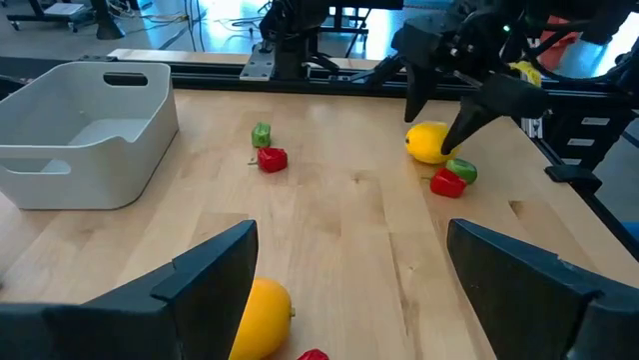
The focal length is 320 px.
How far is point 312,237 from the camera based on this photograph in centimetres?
30.9

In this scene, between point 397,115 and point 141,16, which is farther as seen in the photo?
point 141,16

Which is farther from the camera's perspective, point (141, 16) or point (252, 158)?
point (141, 16)

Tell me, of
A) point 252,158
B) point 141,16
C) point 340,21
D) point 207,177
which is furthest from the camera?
point 141,16

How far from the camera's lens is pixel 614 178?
152.6 centimetres

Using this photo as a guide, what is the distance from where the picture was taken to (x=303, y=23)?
1.569ft

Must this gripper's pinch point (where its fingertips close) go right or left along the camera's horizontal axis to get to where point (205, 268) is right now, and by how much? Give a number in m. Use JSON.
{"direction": "left", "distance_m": 0.036}

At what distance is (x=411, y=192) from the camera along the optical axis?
36.6cm

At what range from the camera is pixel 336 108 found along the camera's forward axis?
51.8cm

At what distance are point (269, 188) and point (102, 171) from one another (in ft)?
0.519

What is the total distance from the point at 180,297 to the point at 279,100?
0.498 metres

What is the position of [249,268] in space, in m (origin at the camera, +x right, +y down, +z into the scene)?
(-0.022, 0.026, 0.099)

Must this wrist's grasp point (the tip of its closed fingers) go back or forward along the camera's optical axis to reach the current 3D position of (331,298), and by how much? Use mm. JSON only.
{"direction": "forward", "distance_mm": 151}

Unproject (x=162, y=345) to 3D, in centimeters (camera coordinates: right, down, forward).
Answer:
(-2.8, 2.8, 5.6)

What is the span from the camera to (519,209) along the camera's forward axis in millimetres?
351

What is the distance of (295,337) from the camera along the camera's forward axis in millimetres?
235

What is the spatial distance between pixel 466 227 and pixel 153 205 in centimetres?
32.3

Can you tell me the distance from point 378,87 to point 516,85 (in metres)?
0.292

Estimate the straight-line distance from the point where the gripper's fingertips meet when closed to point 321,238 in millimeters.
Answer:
201

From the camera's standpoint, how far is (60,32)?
3392 mm

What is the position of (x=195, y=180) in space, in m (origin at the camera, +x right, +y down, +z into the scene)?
(-0.144, -0.003, 0.367)

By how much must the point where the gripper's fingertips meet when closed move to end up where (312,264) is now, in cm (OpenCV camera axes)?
(-1.9, 5.2, 17.5)

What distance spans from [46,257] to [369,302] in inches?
11.08

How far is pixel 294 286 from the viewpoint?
0.267 m

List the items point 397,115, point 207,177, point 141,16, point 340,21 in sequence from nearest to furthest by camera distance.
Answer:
point 207,177 → point 397,115 → point 340,21 → point 141,16

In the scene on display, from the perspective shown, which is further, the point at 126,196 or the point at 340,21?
the point at 340,21

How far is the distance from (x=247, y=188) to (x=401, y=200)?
0.171m
